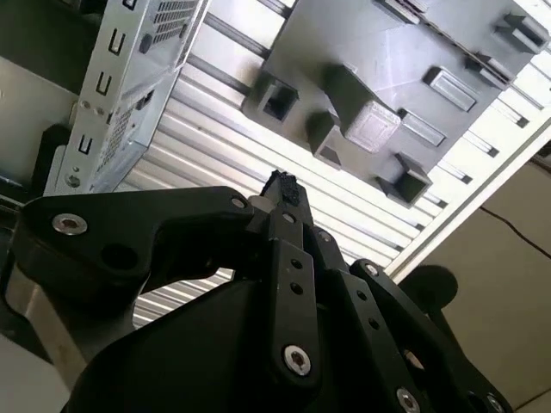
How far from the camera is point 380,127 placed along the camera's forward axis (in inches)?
8.33

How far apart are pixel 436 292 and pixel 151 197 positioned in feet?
5.696

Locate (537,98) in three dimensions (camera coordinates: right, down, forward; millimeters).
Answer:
(270, -110, 346)

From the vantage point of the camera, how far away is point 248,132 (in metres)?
0.362

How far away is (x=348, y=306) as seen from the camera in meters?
0.085

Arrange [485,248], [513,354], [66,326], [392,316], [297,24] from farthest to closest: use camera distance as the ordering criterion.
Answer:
[513,354], [485,248], [297,24], [392,316], [66,326]

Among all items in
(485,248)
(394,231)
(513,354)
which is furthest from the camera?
(513,354)

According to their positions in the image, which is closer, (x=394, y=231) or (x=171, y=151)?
(x=171, y=151)

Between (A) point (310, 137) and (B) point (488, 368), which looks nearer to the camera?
(A) point (310, 137)

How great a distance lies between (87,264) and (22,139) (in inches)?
7.39

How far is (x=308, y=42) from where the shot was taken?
31.1cm

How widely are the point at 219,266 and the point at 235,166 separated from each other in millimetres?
285

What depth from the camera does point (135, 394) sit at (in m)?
0.051

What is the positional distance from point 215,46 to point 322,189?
0.627 feet

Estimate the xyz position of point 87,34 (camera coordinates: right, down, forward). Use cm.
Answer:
(-14.7, -13.5, 26.5)

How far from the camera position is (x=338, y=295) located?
0.091 metres

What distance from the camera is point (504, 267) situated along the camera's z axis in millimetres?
1543

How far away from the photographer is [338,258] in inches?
4.48

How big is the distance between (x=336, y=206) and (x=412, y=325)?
32.2 centimetres

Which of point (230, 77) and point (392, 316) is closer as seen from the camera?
point (392, 316)

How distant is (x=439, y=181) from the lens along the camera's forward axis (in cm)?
39.7

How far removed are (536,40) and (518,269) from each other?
160.9cm

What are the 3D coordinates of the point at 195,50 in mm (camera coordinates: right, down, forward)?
(-74, -146, 319)
